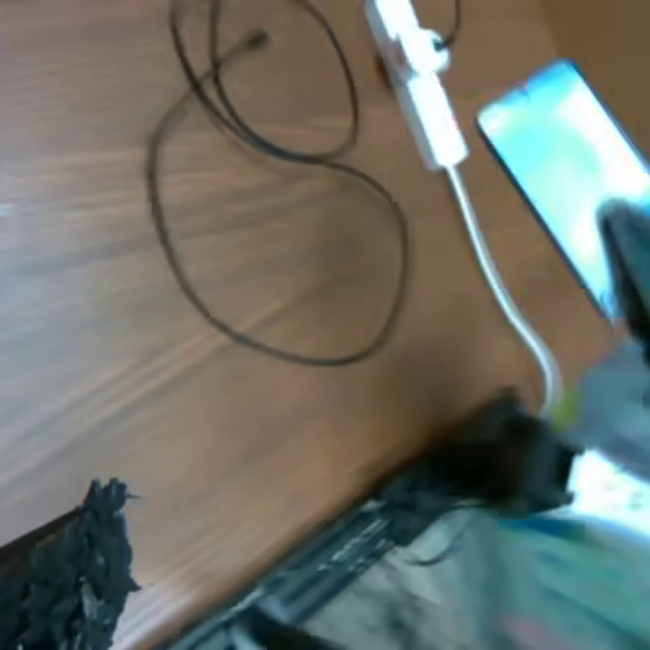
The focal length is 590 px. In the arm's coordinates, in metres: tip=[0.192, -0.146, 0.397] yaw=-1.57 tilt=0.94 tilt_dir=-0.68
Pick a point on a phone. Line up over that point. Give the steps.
Phone: at (566, 152)
Going straight down, the gripper lands at: (17, 473)
Error right in the picture: about 0.230 m
Error up in the picture: about 0.205 m
Picture right, in the arm's axes = (cos(yaw), sin(yaw)) = (cos(-1.57), sin(-1.57)) = (0.001, -1.000)
Picture up, in the arm's axes = (-sin(yaw), cos(yaw)) = (1.000, 0.001)
Move = error right * picture right + error up * picture up = 0.230 * (0.001, -1.000) + 0.205 * (1.000, 0.001) = (0.205, -0.230) m
Target = tip + move = (0.192, -0.146) + (0.205, -0.230) = (0.397, -0.376) m
Distance to move = sqrt(0.205^2 + (-0.230)^2) = 0.308 m
Lined up to begin with (within 0.02 m)? 0.308 >= 0.02, so no
